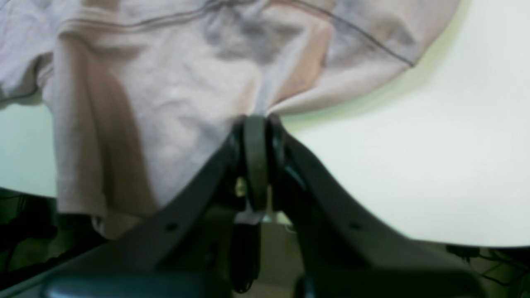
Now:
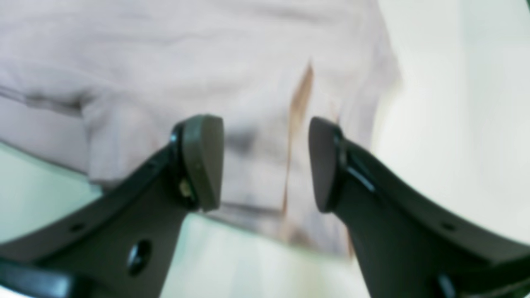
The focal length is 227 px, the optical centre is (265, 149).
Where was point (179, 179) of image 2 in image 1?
on the gripper
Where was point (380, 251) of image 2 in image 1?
on the gripper
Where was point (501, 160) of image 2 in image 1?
out of view
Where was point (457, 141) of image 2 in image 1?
out of view
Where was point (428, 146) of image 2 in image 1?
out of view
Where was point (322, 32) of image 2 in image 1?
out of view
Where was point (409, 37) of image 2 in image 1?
out of view
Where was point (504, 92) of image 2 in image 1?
out of view
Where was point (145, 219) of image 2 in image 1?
on the gripper
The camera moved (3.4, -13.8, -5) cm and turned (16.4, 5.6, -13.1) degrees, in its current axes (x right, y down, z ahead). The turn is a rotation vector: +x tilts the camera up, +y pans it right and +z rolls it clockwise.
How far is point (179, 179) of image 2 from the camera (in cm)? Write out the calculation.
Match in image 1: it moves with the camera, so can't triangulate
Estimated depth ~ 8.6 cm
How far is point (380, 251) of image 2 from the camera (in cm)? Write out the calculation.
Match in image 1: it moves with the camera, so can't triangulate
Estimated depth ~ 6.8 cm
